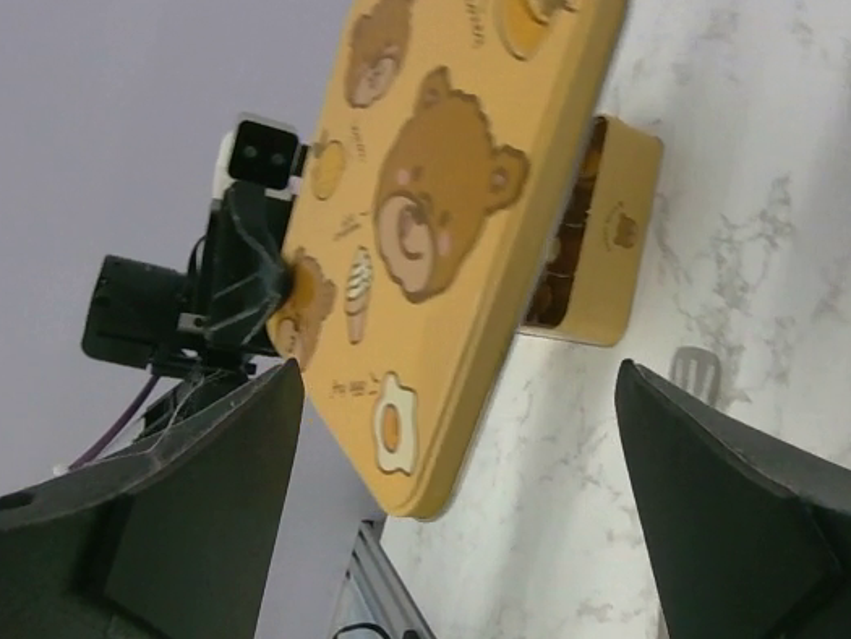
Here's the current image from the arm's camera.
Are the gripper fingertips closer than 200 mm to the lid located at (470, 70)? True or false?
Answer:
true
